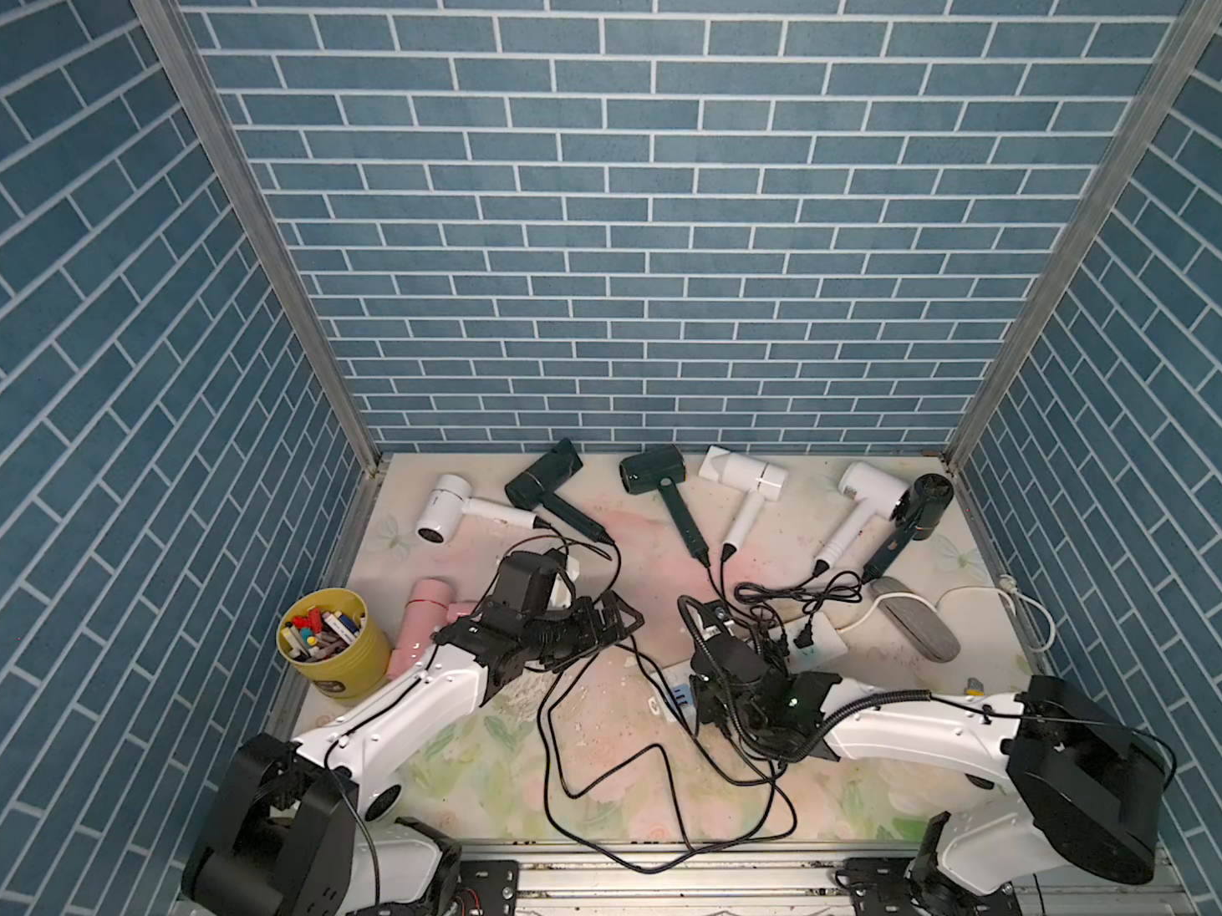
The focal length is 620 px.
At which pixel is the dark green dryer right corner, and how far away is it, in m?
(917, 512), 1.068 m
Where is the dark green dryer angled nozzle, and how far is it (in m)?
(537, 486), 1.114 m
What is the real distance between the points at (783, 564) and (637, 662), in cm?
31.9
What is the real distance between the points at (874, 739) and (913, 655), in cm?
46.4
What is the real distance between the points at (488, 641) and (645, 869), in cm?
38.8
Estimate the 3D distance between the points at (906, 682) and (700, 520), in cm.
42.7
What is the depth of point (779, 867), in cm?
78.7
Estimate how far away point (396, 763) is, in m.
0.504
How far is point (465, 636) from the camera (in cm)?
62.6
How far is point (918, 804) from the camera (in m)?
0.828
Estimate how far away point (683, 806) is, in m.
0.819
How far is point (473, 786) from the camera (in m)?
0.839
